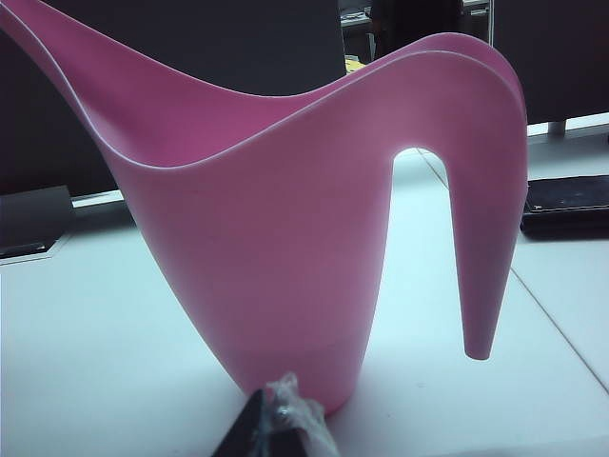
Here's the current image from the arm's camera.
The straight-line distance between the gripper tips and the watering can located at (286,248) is 0.09m.
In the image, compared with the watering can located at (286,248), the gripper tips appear lower.
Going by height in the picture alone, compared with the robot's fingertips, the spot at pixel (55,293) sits higher.
